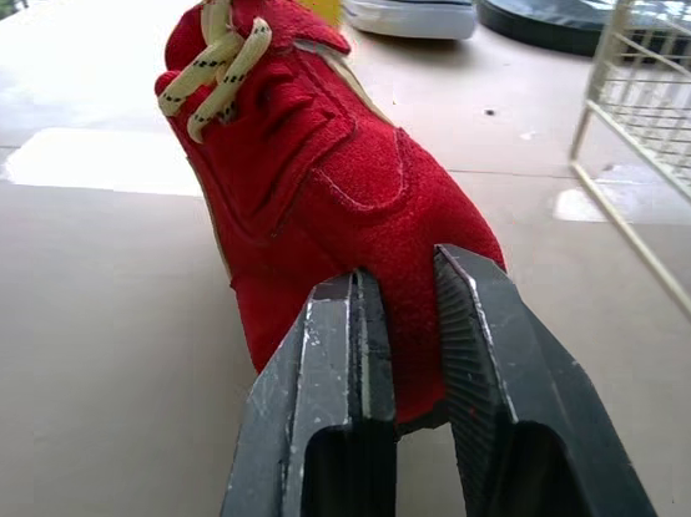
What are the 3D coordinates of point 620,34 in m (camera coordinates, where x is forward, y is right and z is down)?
(0.226, 0.131, -0.107)

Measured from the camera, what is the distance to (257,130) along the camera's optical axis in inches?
4.65

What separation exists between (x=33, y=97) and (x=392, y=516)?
1.092ft

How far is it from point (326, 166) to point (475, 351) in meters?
0.055

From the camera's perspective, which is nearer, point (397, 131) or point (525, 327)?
point (525, 327)

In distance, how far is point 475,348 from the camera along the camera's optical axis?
6.8cm

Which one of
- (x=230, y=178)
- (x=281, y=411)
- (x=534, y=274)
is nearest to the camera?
(x=281, y=411)

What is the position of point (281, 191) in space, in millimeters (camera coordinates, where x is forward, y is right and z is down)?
(111, -14, -15)

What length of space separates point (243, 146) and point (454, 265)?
0.209 feet

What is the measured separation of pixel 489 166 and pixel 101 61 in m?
0.284

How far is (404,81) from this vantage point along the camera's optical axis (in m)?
0.342

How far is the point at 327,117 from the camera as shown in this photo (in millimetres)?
114

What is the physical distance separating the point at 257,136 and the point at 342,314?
61mm

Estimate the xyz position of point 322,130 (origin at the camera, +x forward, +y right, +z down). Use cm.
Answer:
(11.1, -0.5, -2.9)

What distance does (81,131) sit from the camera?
0.268 m

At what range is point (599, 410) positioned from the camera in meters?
0.061

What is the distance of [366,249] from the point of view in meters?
0.096

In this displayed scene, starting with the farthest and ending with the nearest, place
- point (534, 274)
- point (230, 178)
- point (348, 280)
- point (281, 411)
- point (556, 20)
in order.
point (556, 20) > point (534, 274) > point (230, 178) > point (348, 280) > point (281, 411)

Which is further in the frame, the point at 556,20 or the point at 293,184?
the point at 556,20

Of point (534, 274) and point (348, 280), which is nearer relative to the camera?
point (348, 280)

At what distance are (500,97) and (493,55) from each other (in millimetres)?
91

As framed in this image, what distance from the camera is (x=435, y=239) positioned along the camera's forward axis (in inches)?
3.78

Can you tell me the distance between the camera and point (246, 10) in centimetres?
12.6
